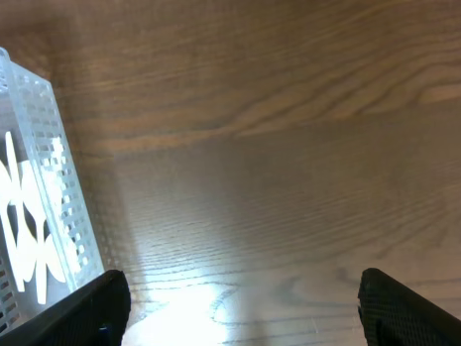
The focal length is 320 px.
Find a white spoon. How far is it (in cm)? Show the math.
Pixel: (30, 203)
Endpoints: (27, 162), (46, 289)
Span in the image = sqrt((46 - 27)^2 + (289 - 162)^2) = 128 px
Physical span: about 14.9 cm
Distance from the camera = focal length * physical span / span in the image = 320 * 14.9 / 128 = 37.2 cm
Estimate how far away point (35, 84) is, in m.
0.319
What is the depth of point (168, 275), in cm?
38.8
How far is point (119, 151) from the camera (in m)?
0.371
